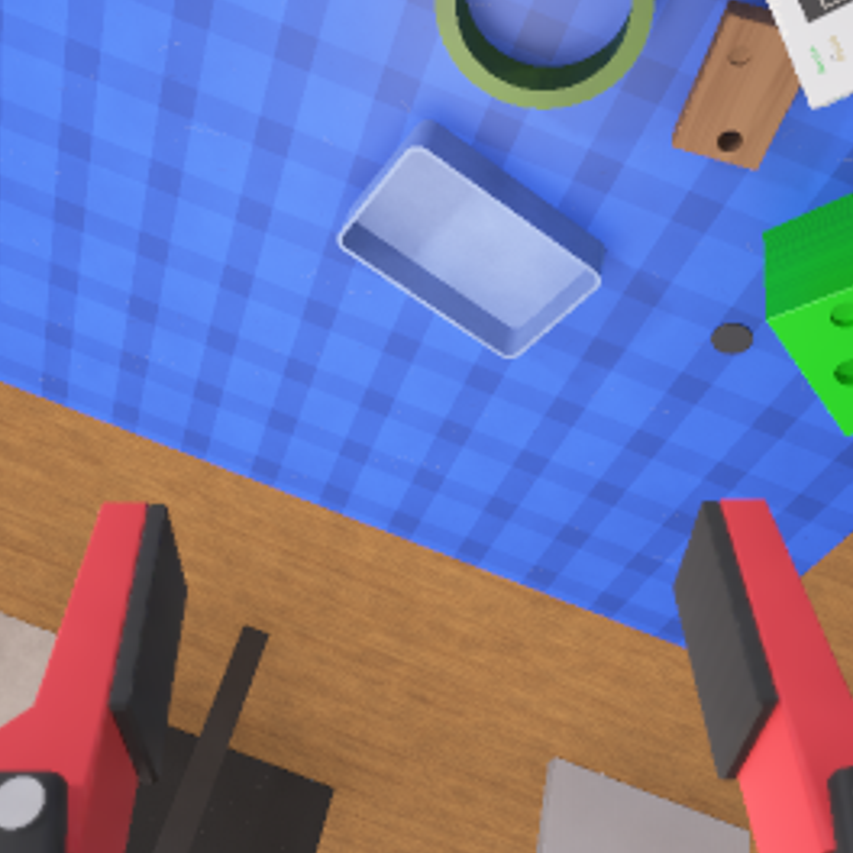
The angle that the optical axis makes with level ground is 43°.
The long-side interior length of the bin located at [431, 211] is 11.9cm.
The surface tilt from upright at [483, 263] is 90°.
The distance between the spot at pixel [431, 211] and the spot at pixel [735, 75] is 17.2cm.
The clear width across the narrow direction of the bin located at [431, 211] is 7.8cm.
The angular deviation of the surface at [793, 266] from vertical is 0°.
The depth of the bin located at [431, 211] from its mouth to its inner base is 2.4cm.
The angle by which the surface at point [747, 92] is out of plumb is 90°.
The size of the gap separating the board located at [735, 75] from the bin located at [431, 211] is 7.2cm.
